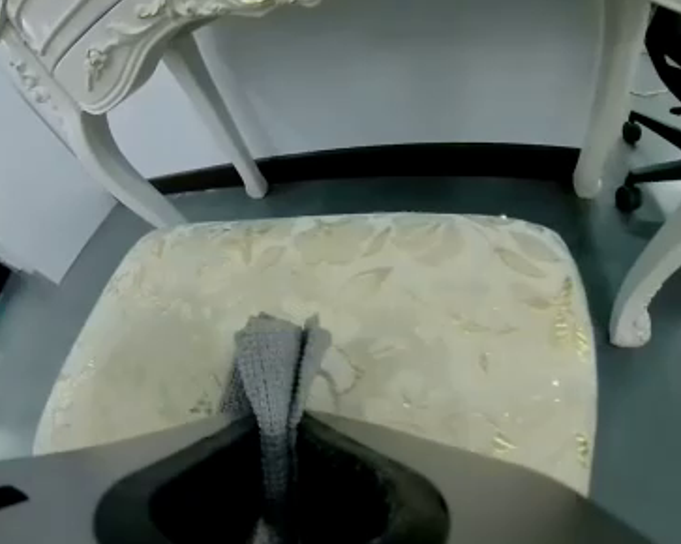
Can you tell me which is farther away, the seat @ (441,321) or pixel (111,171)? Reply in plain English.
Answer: I think pixel (111,171).
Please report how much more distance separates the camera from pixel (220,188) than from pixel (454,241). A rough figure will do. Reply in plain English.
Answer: 890 mm more distance.
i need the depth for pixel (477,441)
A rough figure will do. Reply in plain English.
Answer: It's roughly 93 mm from the lens.
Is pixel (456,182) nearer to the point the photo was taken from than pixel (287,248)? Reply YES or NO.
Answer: NO
